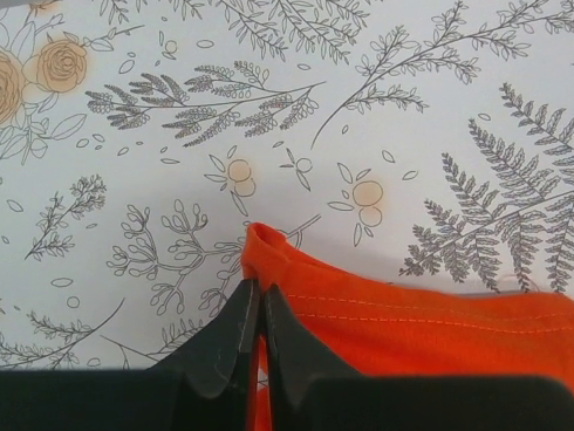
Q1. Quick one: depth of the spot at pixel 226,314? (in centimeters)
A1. 11.0 cm

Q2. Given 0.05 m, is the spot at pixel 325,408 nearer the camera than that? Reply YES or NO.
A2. YES

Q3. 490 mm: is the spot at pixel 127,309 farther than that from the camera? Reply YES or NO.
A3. NO

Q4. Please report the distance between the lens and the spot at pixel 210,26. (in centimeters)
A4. 21.3 cm

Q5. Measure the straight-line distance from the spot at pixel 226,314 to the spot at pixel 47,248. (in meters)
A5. 0.148 m

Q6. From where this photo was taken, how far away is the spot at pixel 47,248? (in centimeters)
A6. 21.6 cm

